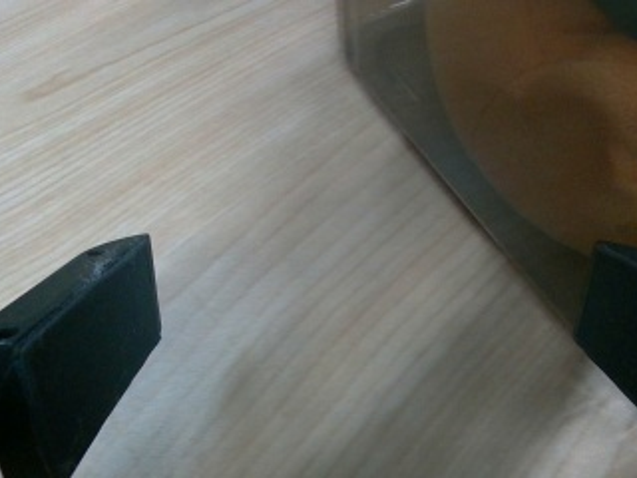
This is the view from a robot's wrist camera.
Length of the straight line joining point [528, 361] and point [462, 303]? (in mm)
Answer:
24 millimeters.
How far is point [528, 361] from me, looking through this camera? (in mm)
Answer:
124 millimeters.
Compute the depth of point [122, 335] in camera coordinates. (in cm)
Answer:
7.7 centimeters.
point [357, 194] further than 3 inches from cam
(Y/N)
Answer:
Y.
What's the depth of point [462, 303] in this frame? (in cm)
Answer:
13.2 centimeters.
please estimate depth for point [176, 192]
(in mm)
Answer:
150 millimeters.
